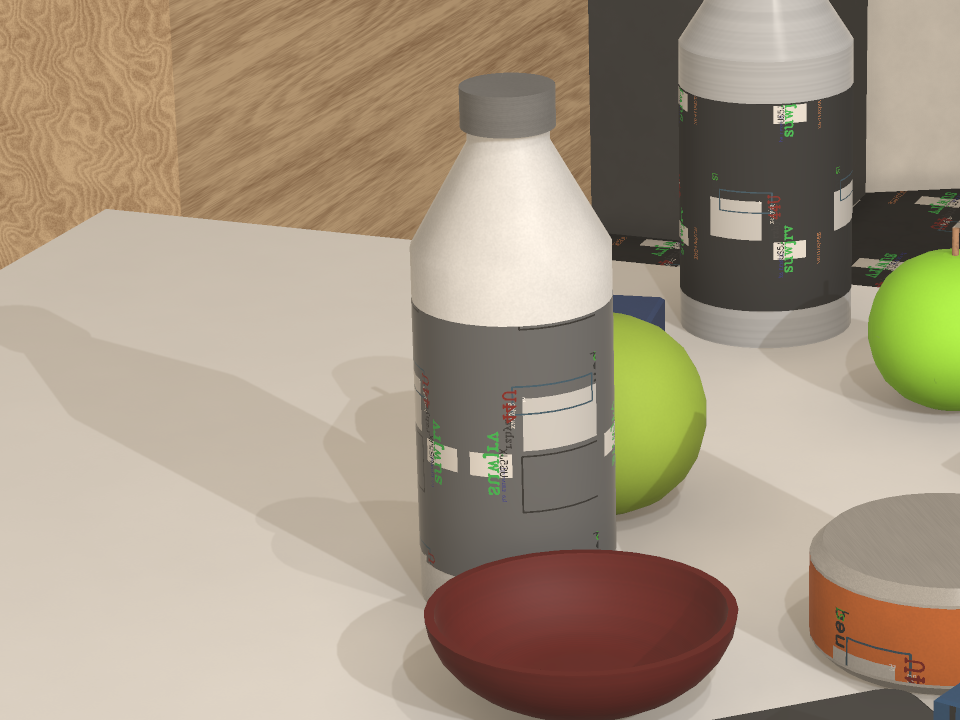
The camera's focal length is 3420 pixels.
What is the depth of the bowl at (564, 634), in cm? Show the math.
Physical size ≈ 9.0 cm
Edges: (428, 634), (733, 634)
Size in pixels = 733 - 428 = 305 px
Depth = focal length · physical size / size in pixels = 3420 · 9.0 / 305 = 100.9 cm
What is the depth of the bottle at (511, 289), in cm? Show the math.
Physical size ≈ 15.1 cm
Edges: (506, 73), (518, 555)
Size in pixels = √((518 - 506)² + (555 - 73)²) = 482 px
Depth = focal length · physical size / size in pixels = 3420 · 15.1 / 482 = 107.1 cm
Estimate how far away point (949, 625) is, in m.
1.016
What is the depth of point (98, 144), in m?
2.268
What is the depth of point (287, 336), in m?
1.358
